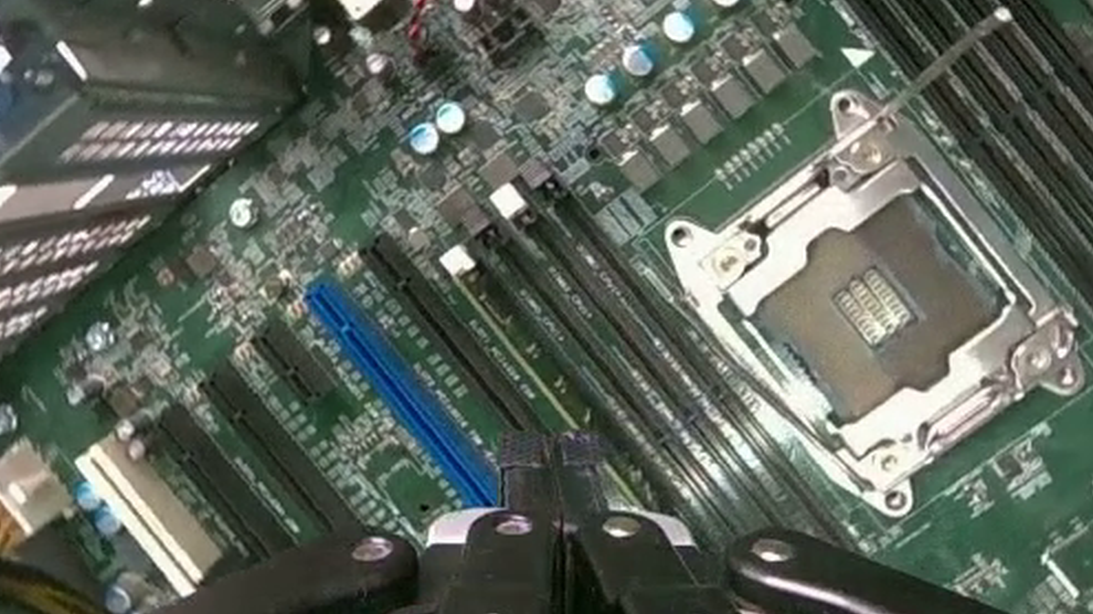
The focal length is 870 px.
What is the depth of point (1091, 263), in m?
0.23
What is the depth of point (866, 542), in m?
0.24
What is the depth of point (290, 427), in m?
0.25
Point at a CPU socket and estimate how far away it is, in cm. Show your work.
Location: (866, 292)
Edges: (783, 184), (975, 432)
Span in pixels = sqrt((975 - 783)^2 + (432 - 184)^2) = 314 px
True span ≈ 8.3 cm
Distance = focal length * true span / span in pixels = 870 * 8.3 / 314 = 23.0 cm
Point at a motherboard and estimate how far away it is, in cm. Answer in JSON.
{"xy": [734, 215], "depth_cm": 23.5}
